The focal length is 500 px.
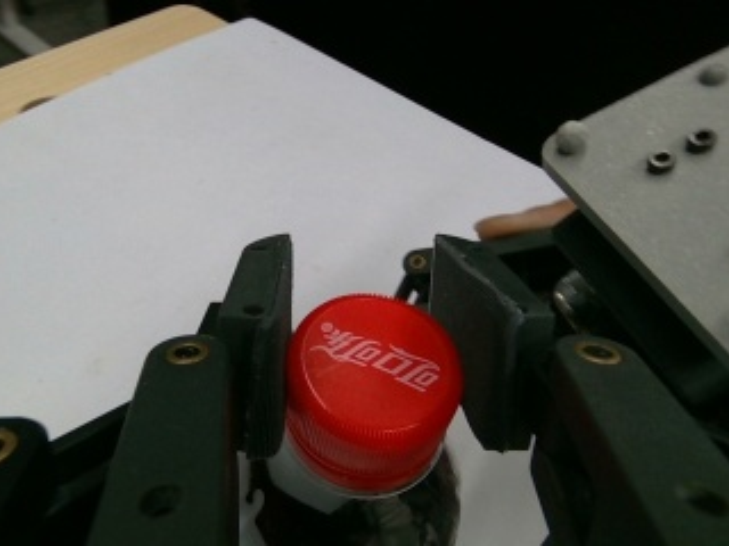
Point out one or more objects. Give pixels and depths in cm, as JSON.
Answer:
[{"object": "red cap", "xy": [370, 385], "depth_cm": 9.8}]

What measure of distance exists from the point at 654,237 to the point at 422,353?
1.87 inches

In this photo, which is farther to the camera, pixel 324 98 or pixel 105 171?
pixel 324 98

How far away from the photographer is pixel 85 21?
1388 mm

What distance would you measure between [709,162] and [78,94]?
433mm

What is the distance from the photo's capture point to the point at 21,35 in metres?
1.243

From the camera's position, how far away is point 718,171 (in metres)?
0.092

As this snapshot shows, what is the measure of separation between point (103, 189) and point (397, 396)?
12.46 inches

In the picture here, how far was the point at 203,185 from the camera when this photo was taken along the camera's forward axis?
0.361m

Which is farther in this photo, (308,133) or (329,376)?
(308,133)

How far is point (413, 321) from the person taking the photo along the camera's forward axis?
0.356 feet

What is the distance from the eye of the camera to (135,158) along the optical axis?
36.0 cm

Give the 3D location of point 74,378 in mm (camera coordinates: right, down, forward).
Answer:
(-158, 58, 257)

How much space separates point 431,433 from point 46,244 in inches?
11.89

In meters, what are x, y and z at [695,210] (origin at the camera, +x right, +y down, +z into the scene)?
(0.058, -0.011, 0.091)

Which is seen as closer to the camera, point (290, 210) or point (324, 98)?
point (290, 210)

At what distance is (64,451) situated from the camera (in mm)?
64

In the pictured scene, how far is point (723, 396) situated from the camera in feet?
0.362
